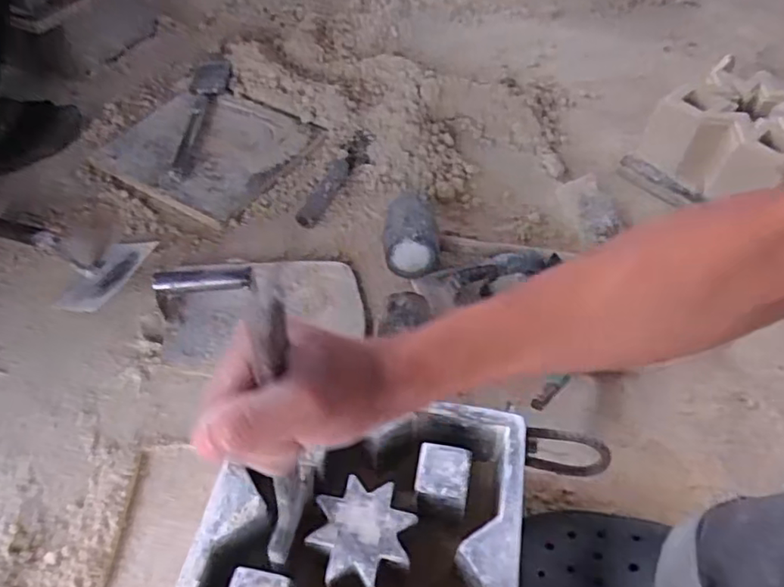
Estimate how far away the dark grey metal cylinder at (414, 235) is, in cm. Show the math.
Opposite edges: (410, 193), (410, 278)
Physical size ≈ 10.8 cm
Size in pixels = 278 - 193 = 85 px
Focal length ≈ 580 px
Depth = focal length * physical size / size in pixels = 580 * 10.8 / 85 = 73.7 cm
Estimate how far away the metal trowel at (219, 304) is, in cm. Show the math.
Opposite edges: (164, 324), (360, 294)
Physical size ≈ 22.7 cm
Size in pixels = sqrt((360 - 164)^2 + (324 - 294)^2) = 198 px
Depth = focal length * physical size / size in pixels = 580 * 22.7 / 198 = 66.5 cm
